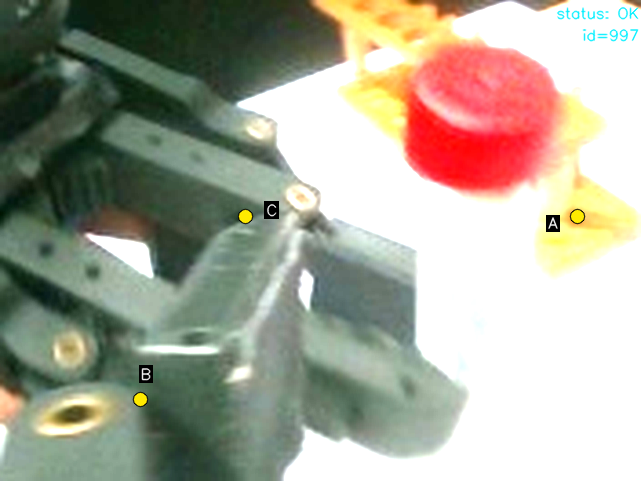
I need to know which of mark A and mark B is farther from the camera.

mark A

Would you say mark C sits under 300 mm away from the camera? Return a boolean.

true

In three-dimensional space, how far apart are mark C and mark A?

approx. 275 mm

